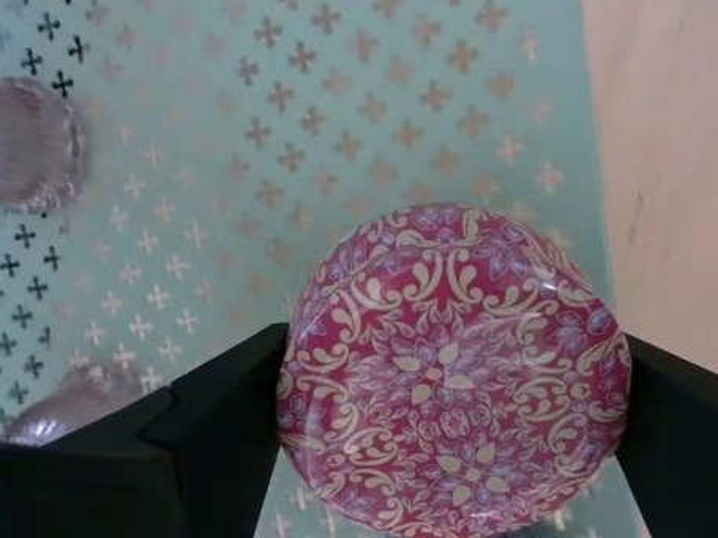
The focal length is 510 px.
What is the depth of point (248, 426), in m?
0.080
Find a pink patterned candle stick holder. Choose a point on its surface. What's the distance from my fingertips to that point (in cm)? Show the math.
Where the fingertips would meet: at (441, 348), depth ~ 11.0 cm
Pink patterned candle stick holder: at (455, 363), depth ~ 8.2 cm
Forward = object depth - fingertip depth = 8.2 - 11.0 = -2.8 cm
Right of the fingertips ~ 0.0 cm
Down from the fingertips ~ -0.2 cm
Straight-line distance = sqrt(forward**2 + right**2 + down**2) = sqrt((-2.8)**2 + 0.0**2 + (-0.2)**2) = 2.8 cm
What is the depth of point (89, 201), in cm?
15.0
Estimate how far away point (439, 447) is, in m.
0.086
